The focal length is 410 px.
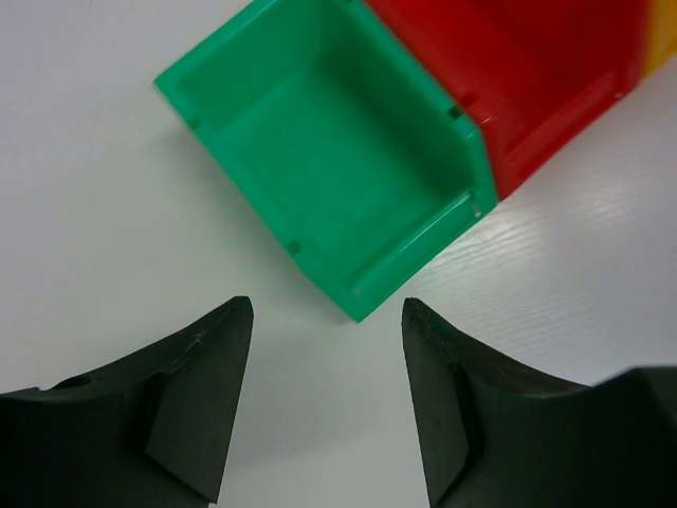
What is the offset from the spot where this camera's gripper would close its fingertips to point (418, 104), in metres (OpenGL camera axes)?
(0.050, 0.105, -0.086)

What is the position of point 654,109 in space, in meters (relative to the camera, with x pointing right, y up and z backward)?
(0.223, 0.107, -0.292)

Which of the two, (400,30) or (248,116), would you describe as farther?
(248,116)

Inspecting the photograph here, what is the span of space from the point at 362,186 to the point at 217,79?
0.12m

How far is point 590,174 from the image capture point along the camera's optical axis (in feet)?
0.95

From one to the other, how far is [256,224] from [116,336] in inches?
5.12

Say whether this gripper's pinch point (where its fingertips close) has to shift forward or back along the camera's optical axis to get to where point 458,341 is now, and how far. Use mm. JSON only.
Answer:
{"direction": "back", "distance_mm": 51}

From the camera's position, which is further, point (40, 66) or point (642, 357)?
point (40, 66)

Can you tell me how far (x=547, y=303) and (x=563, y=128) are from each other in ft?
0.38

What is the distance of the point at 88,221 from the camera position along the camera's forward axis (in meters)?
0.31

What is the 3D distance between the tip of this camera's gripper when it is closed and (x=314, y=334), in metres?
0.15

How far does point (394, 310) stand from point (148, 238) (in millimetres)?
186

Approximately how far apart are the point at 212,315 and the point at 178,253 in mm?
198

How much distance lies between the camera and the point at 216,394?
11.0cm

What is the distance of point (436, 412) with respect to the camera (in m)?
0.10

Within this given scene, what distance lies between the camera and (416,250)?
25.2 centimetres

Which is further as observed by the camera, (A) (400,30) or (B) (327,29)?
(B) (327,29)

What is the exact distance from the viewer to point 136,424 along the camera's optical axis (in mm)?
68

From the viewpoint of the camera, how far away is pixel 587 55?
27.3 cm

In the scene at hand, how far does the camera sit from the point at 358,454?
28.3 centimetres

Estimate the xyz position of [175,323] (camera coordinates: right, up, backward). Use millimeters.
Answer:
(-120, -46, -297)

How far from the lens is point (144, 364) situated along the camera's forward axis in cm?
8.5

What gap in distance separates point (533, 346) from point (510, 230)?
0.08m

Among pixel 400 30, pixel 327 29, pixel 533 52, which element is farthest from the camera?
pixel 533 52

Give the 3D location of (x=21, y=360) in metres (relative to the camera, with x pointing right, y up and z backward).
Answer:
(-0.235, -0.074, -0.301)

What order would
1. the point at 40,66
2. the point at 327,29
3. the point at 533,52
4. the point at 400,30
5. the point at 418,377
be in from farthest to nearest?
the point at 40,66, the point at 533,52, the point at 327,29, the point at 400,30, the point at 418,377

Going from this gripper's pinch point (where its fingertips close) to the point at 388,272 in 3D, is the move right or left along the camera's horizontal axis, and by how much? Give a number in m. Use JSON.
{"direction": "right", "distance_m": 0.035}
